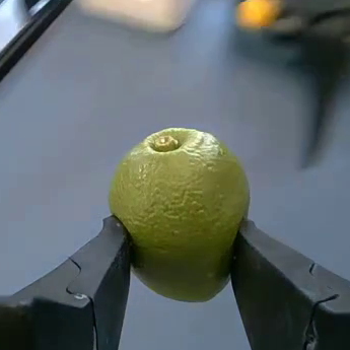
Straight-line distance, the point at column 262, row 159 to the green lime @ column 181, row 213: 327 millimetres.
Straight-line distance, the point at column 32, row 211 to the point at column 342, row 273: 332 millimetres.
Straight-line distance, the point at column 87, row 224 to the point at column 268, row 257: 298 millimetres.
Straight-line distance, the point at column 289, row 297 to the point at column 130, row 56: 460 millimetres.
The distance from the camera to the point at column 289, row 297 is 66 millimetres.
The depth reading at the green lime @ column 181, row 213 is 91 millimetres.
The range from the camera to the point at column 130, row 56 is 473 millimetres.
